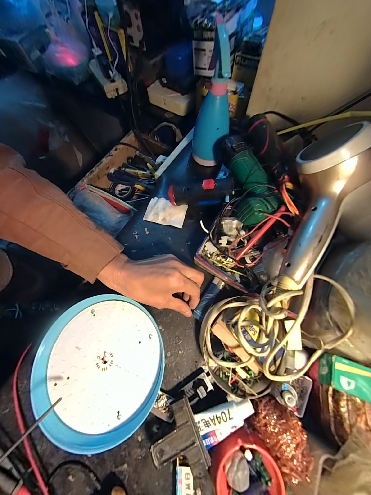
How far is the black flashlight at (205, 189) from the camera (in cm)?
33.9
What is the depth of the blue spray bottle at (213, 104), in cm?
34.1
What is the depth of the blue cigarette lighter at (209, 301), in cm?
30.6
